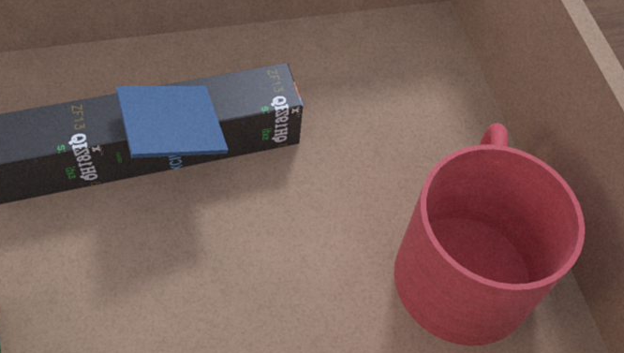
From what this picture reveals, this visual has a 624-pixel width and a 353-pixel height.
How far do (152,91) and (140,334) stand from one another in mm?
146

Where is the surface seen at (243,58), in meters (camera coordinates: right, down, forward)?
(-0.051, -0.088, 0.532)

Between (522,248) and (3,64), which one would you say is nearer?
(522,248)

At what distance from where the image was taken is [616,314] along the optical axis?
1.366 feet

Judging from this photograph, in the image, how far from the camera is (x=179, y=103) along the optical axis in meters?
0.438

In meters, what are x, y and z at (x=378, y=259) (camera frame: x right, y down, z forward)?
(0.042, 0.053, 0.453)

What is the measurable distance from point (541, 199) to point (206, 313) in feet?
0.677

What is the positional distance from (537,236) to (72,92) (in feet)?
1.077

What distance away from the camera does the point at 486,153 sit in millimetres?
403

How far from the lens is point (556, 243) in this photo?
16.05 inches

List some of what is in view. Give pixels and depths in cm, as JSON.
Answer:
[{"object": "box", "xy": [99, 140], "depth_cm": 43.2}, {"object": "mug", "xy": [490, 237], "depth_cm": 46.2}, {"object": "tile", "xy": [170, 121], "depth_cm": 42.5}]

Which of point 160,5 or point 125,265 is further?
point 160,5

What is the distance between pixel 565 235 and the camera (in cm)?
39.5

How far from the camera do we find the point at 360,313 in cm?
43.3

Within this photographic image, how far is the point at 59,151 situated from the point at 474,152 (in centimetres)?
24.3

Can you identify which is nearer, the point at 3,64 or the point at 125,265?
the point at 125,265

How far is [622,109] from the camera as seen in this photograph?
379 millimetres

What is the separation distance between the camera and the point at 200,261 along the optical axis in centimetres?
44.3
